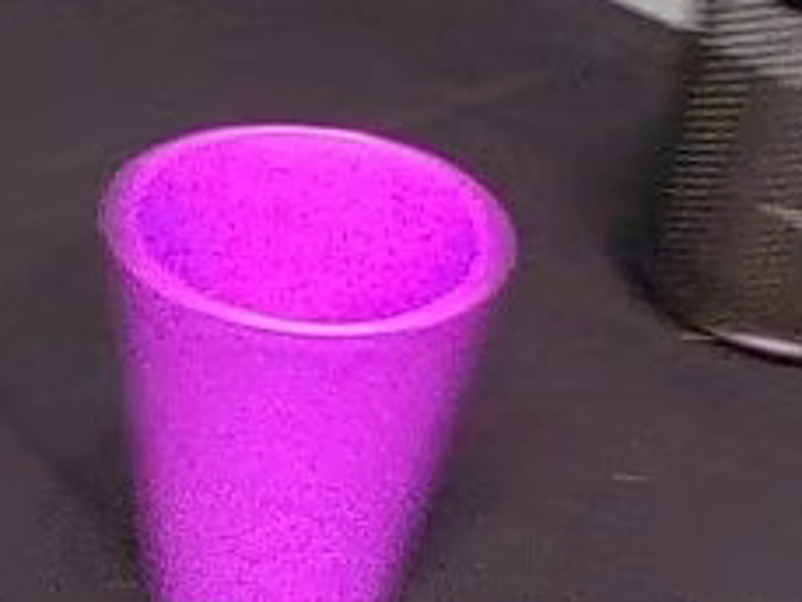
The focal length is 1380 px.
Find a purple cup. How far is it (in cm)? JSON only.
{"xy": [309, 271], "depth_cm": 26.5}
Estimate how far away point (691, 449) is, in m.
0.32
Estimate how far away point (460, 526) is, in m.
0.29
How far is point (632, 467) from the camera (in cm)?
31.3
